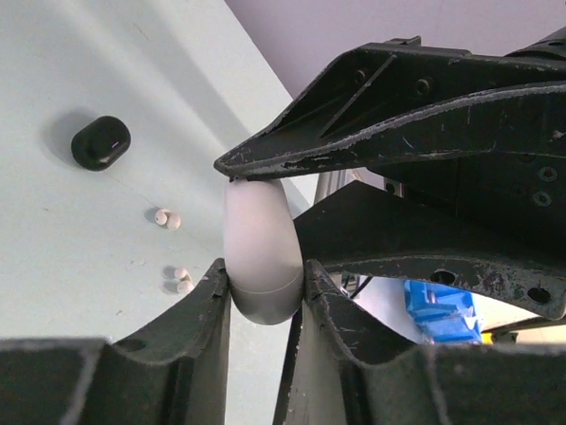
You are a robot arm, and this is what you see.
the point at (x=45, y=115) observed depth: 35.5 cm
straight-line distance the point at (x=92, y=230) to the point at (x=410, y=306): 78.3 cm
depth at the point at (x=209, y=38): 61.2 cm
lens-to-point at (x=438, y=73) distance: 14.1 cm
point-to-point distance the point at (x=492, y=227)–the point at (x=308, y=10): 67.7 cm
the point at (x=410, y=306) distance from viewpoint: 95.6 cm
